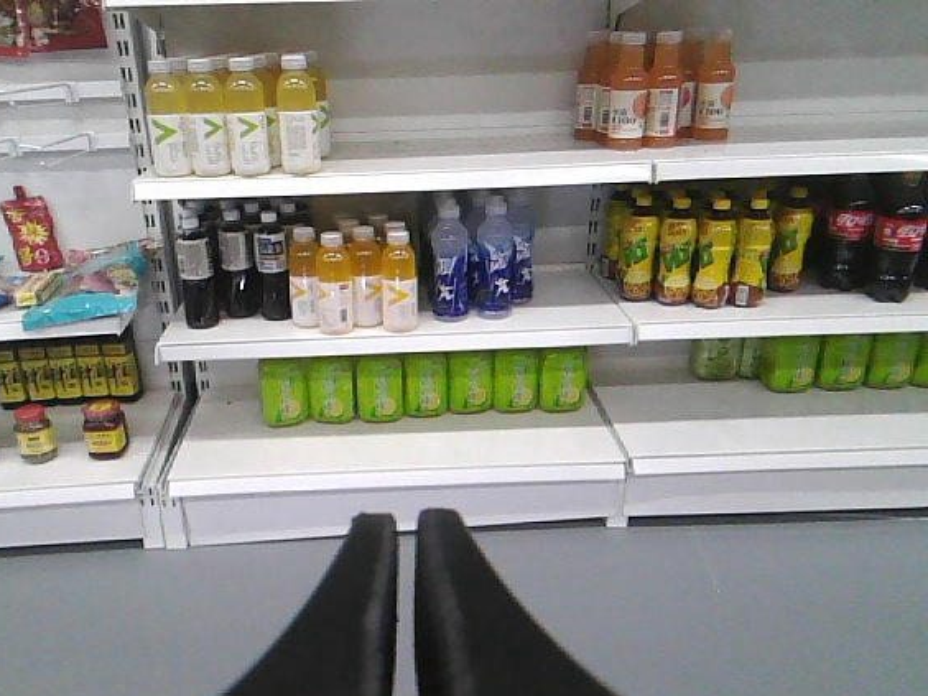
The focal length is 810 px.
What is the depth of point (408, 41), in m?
1.62
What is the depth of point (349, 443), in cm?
167.3
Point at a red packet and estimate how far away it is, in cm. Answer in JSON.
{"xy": [30, 222], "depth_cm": 170.8}
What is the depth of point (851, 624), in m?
1.40
